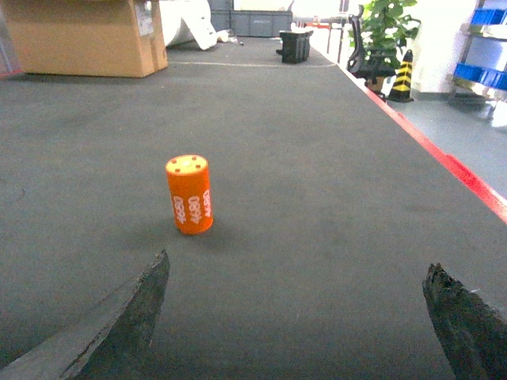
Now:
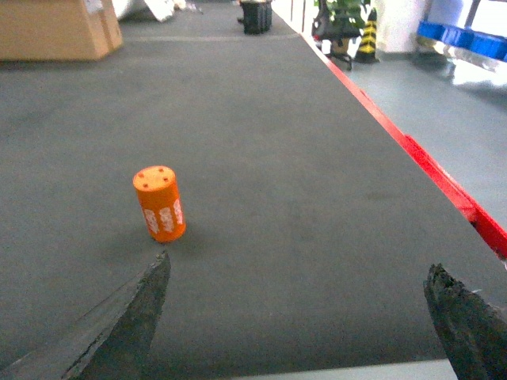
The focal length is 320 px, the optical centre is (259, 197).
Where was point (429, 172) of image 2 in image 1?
[476, 190]
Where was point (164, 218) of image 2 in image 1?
[192, 208]
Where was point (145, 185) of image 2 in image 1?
[177, 170]
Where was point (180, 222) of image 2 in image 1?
[207, 215]
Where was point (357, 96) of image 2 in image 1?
[395, 119]
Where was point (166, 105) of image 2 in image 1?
[203, 116]
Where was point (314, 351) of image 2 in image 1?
[346, 360]
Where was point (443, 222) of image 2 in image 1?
[494, 239]
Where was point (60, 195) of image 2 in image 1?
[93, 184]
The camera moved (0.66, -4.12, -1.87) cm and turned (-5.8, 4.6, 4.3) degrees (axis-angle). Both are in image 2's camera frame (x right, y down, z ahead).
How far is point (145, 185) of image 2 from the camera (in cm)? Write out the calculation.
In image 1: (177, 170)
Lens distortion: small
Corrected for the turn = (177, 170) rotated by (5.8, -4.6, -4.3) degrees = (145, 143)
Parallax in y = 143 - 185 = -42 px
Pixels from centre = 143 - 197 = -54 px
Depth = (focal length × move down - pixels from centre × move ahead) / parallax = (320 × (-4.12) - (-54) × (-1.87)) / (-42) = (-1318.4 - 100.98) / (-42) = -1419.38 / (-42) = 33.8 cm
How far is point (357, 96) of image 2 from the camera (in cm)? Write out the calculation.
In image 1: (395, 119)
Lens distortion: small
Corrected for the turn = (395, 119) rotated by (5.8, -4.6, -4.3) degrees = (362, 77)
Parallax in y = 77 - 96 = -19 px
Pixels from centre = 77 - 197 = -120 px
Depth = (focal length × move down - pixels from centre × move ahead) / parallax = (320 × (-4.12) - (-120) × (-1.87)) / (-19) = (-1318.4 - 224.4) / (-19) = -1542.8 / (-19) = 81.2 cm
